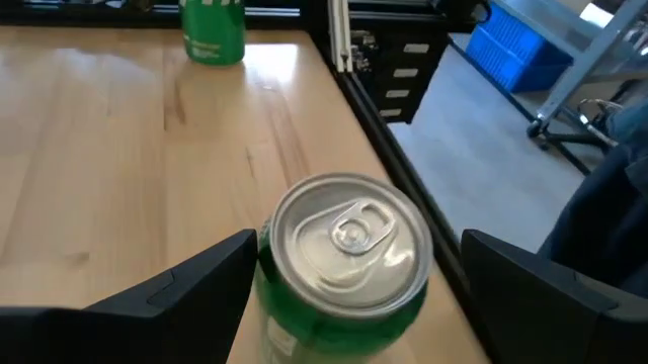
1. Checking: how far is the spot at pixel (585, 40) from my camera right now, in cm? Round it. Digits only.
173
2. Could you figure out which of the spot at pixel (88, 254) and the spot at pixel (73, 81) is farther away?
spot at pixel (73, 81)
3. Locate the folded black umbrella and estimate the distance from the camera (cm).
Not visible
